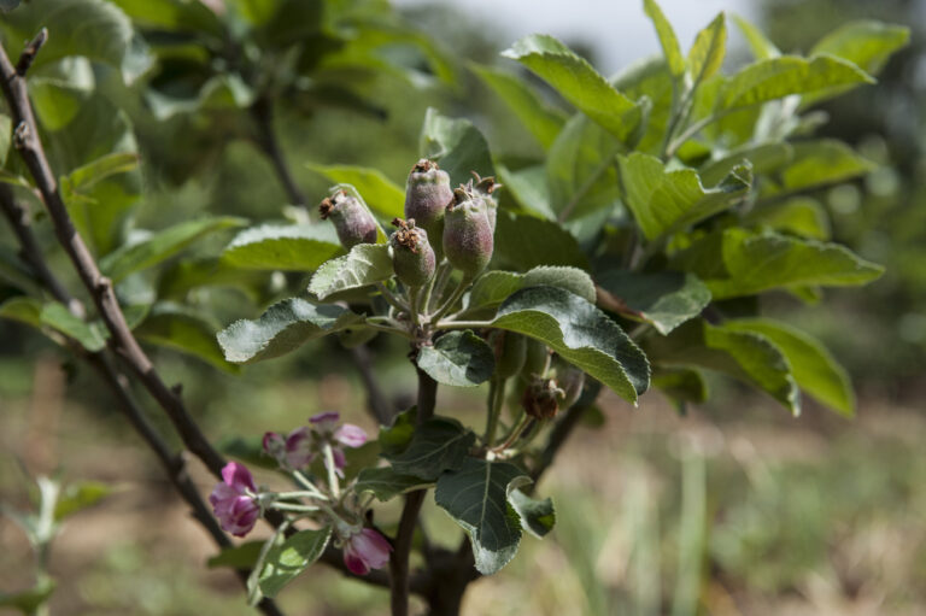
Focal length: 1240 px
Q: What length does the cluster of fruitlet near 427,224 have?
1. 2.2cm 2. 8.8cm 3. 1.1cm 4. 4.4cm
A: 4. 4.4cm
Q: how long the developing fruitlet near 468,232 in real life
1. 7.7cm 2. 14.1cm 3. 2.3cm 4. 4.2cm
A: 3. 2.3cm
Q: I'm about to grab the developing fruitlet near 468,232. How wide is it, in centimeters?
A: 1.2cm
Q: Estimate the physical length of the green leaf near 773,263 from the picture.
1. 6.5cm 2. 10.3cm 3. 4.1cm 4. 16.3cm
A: 1. 6.5cm
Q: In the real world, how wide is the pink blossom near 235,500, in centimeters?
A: 1.3cm
